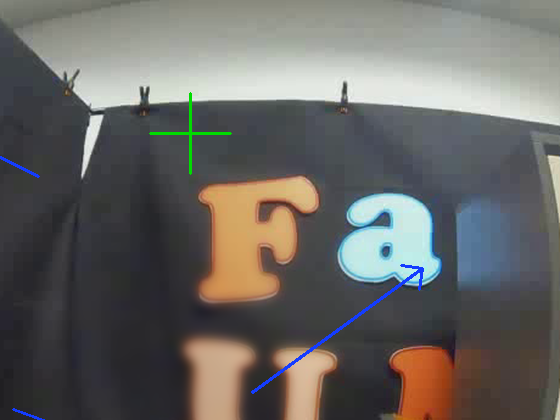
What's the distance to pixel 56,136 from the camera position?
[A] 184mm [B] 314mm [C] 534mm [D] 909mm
[D]
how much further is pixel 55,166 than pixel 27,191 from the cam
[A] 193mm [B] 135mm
[B]
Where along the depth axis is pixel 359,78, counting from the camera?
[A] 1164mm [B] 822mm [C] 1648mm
[C]
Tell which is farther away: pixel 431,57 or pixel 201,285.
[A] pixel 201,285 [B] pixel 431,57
[B]
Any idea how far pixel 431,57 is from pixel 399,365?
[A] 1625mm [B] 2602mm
[A]
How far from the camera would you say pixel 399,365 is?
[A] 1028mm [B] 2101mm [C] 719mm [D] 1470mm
[C]
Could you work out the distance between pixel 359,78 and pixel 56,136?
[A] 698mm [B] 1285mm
[B]
